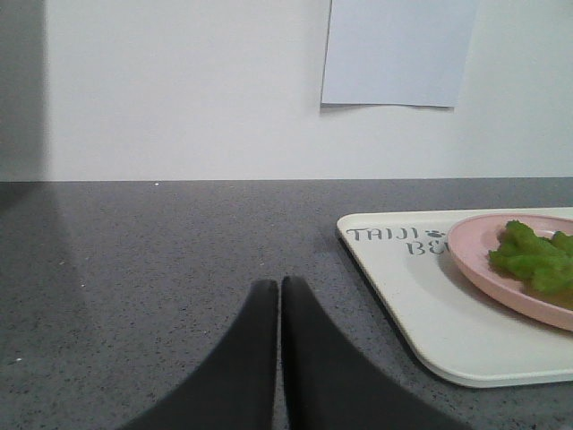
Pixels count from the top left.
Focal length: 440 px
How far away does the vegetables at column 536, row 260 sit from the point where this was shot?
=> around 37.3cm
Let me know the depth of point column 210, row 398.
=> around 6.6cm
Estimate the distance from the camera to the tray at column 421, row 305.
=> around 35.3cm
